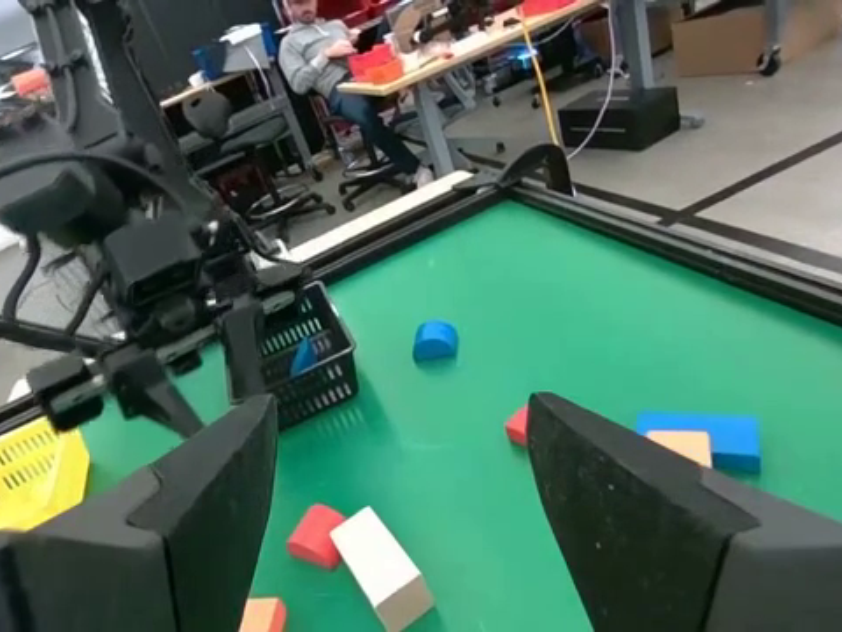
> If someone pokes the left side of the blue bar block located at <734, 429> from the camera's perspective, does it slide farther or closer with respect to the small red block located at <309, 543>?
farther
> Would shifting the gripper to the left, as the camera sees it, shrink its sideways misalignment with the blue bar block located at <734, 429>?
no
